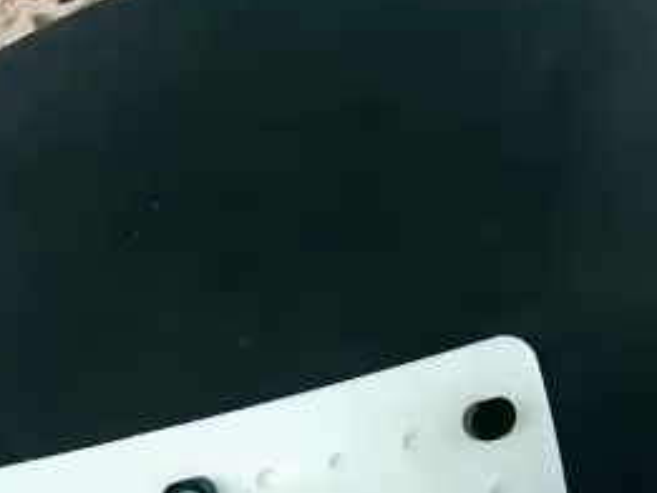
What's the camera depth reading for pixel x=252, y=129 (cm)? 17.2 centimetres
Please give distance of pixel x=252, y=129 from pixel x=567, y=330. Use cm. 11.6 centimetres
Which object has the greater depth, pixel x=396, y=26 or pixel x=424, y=459? Pixel x=396, y=26
How far is pixel x=567, y=330 from me, looking through this camera (cm)? 14.7 centimetres
Between pixel x=220, y=11 and pixel x=298, y=426, what's closest to the camera? Pixel x=298, y=426
Pixel x=333, y=464: less than 18 centimetres from camera? Yes
